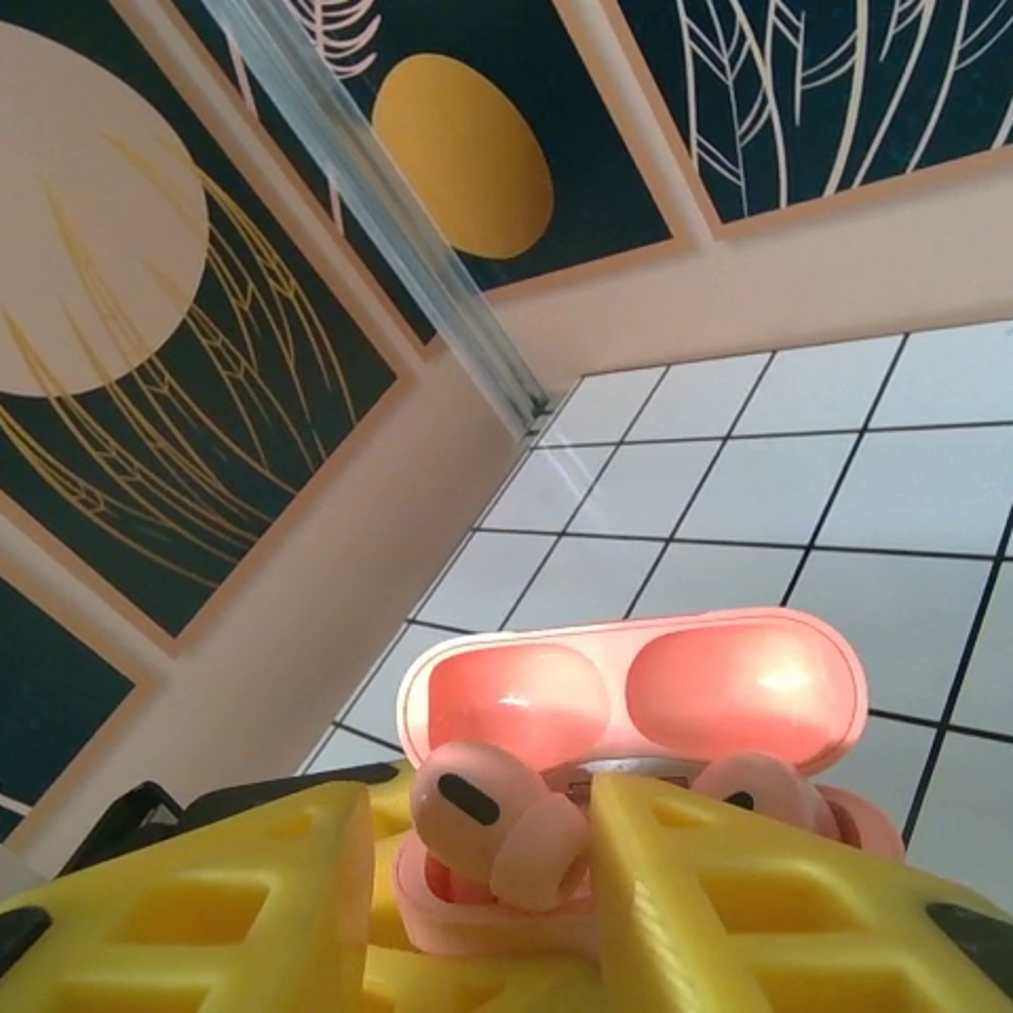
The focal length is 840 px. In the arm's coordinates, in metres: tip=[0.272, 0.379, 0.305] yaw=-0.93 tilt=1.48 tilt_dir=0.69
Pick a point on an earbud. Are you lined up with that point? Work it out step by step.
Earbud: pixel (488, 817)
Where the gripper would land, going straight down: (484, 822)
Gap right in the picture ≈ 0.001 m
Gap up in the picture ≈ 0.000 m
Picture right, in the arm's axes = (cos(yaw), sin(yaw)) = (cos(-0.93), sin(-0.93)) = (0.598, -0.802)
Picture up, in the arm's axes = (-sin(yaw), cos(yaw)) = (0.802, 0.598)
Move = gap right × picture right + gap up × picture up = 0.001 × (0.598, -0.802) + 0.000 × (0.802, 0.598) = (0.001, -0.001) m
Goal = tip + move = (0.272, 0.379) + (0.001, -0.001) = (0.273, 0.378) m
Length of the move = √(0.001² + (-0.001)²) = 0.001 m
Lined up (within 0.02 m)? 0.001 < 0.02, so yes
